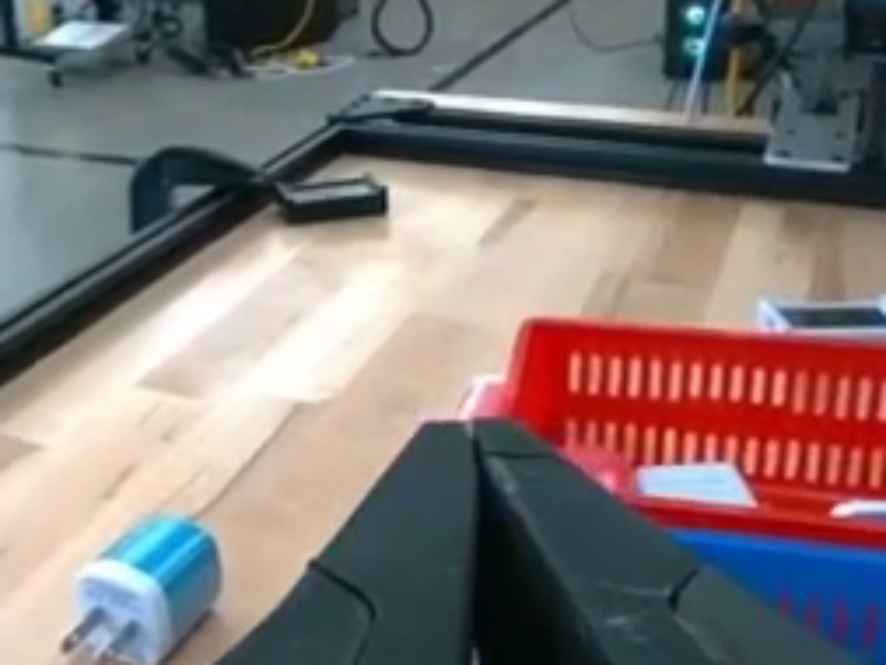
depth of the blue-and-white plug (mm): 327
width across the blue-and-white plug (mm): 34
